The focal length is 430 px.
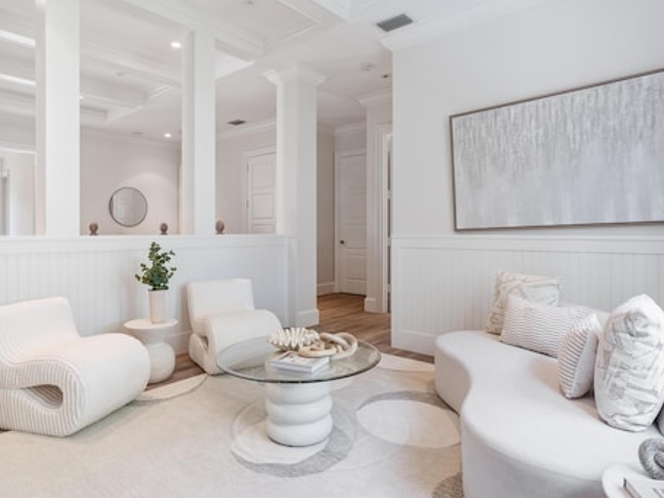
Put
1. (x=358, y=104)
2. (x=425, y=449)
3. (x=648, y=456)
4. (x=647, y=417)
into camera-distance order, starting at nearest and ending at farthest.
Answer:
(x=648, y=456)
(x=647, y=417)
(x=425, y=449)
(x=358, y=104)

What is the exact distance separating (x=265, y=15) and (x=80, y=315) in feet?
9.62

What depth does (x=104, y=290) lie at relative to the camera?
10.5ft

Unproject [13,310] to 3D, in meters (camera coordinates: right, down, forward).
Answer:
(-1.79, 0.35, 2.38)

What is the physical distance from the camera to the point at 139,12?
3.38 metres

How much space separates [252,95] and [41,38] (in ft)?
10.00

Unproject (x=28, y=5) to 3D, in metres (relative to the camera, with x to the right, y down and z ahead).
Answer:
(-2.64, -2.12, 3.58)

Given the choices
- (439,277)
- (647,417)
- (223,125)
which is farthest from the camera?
(223,125)

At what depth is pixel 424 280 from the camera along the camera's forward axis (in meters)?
3.84

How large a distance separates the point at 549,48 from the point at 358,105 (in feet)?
10.4

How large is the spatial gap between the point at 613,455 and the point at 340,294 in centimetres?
570

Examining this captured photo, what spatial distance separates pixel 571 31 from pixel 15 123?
7.07 m

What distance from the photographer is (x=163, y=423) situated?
2.36 meters

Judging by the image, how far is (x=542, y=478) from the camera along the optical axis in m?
1.40

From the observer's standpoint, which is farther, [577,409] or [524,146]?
[524,146]

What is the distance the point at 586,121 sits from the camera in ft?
9.64

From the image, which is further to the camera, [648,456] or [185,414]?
[185,414]

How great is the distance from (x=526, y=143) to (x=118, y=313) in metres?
3.32

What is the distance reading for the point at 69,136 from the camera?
295 centimetres

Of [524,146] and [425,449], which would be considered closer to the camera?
[425,449]

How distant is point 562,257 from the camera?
3.14 meters

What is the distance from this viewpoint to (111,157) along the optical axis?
24.1ft

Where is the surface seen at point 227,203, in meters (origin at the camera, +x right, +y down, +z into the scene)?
(-1.91, -0.85, 7.82)
